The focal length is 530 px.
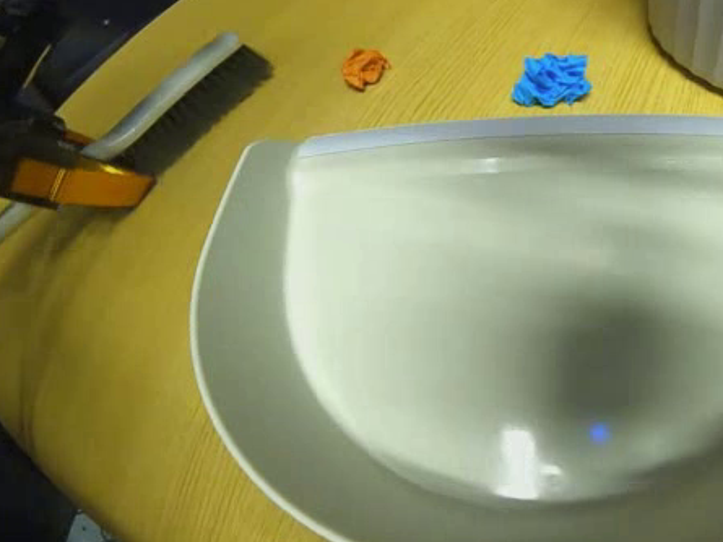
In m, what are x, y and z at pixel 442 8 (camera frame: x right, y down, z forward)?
(0.049, -0.257, 0.397)

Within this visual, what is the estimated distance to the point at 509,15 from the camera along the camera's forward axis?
36.1 cm

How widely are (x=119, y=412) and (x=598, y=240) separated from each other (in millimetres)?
292

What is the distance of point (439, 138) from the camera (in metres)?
0.182

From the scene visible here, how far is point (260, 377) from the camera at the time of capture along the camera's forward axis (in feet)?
0.539

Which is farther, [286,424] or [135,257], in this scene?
[135,257]

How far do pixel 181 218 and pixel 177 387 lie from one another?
13.7 centimetres

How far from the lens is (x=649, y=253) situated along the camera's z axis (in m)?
0.150

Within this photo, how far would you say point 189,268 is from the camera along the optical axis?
0.325 m

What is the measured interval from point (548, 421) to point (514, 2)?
0.388 m

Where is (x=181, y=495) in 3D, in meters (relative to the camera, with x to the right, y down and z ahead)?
(-0.108, 0.128, 0.246)

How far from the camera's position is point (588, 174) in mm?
161

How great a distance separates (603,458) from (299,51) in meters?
0.435

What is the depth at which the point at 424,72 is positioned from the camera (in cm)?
34.7

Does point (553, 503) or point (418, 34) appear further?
point (418, 34)

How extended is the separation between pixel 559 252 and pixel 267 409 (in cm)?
11.1

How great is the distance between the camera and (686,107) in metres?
0.255

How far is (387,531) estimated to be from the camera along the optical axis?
121mm

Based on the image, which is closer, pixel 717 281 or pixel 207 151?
pixel 717 281

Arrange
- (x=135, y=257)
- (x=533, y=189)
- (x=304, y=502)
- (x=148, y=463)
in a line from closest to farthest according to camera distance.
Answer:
(x=304, y=502) < (x=533, y=189) < (x=148, y=463) < (x=135, y=257)

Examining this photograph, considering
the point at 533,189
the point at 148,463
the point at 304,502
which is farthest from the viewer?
the point at 148,463

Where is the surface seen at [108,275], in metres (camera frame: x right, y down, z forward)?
(-0.197, 0.000, 0.361)

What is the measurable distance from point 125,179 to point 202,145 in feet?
0.231
